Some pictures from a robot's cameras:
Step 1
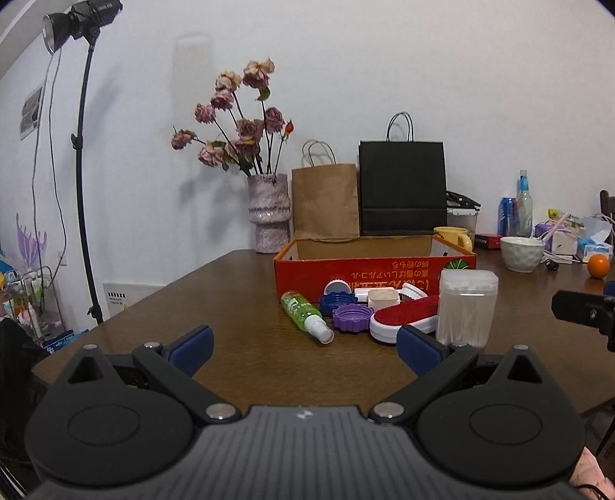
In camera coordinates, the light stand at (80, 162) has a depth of 67.4 cm.
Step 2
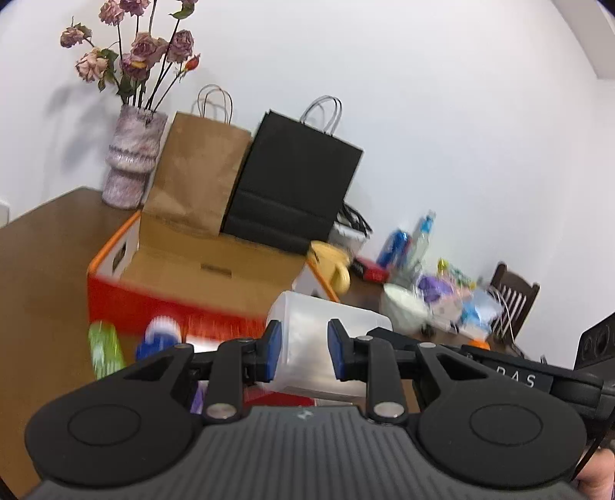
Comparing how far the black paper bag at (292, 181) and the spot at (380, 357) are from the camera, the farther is the black paper bag at (292, 181).
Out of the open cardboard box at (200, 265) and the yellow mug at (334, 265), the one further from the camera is the yellow mug.
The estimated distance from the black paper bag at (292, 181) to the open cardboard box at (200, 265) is 29.7 cm.
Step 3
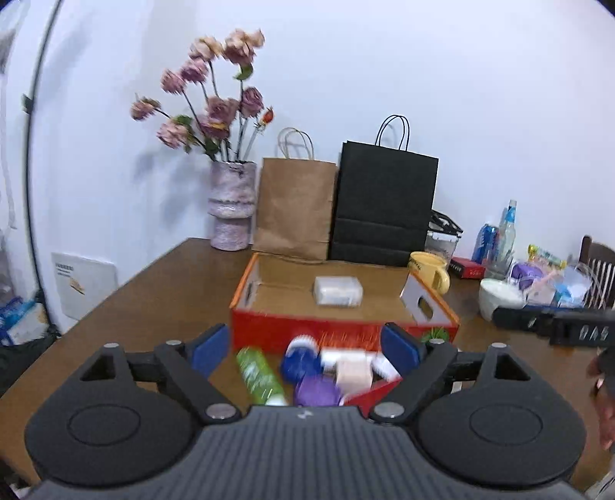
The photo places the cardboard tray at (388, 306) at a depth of 56.4 cm.
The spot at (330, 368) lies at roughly 34.8 cm from the camera.
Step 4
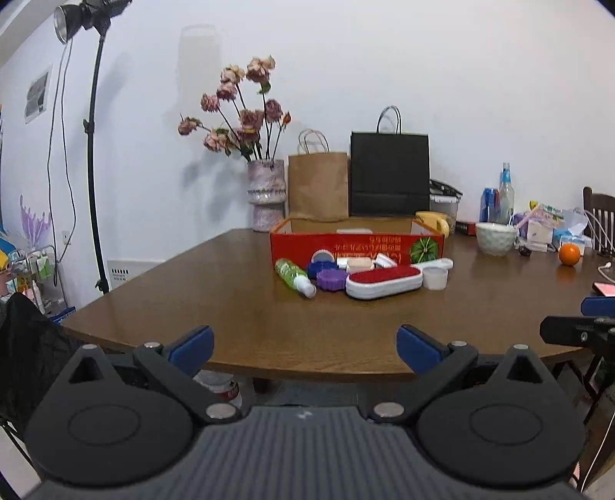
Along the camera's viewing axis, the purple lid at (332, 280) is 42.3 cm out.
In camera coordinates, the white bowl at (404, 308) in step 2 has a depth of 52.6 cm.
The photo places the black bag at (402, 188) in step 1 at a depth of 77.0 cm.
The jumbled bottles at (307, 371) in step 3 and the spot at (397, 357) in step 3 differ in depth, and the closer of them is the spot at (397, 357) in step 3.
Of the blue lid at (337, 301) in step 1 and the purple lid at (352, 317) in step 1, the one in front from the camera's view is the purple lid.
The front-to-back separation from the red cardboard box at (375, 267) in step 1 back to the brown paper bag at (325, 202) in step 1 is 43.5 cm.
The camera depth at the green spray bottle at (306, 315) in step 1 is 34.5 cm.
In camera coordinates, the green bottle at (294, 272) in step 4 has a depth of 44.4 cm.
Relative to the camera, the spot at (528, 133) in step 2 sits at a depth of 85.3 cm.
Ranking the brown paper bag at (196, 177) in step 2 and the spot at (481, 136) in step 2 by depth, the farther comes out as the spot at (481, 136) in step 2.
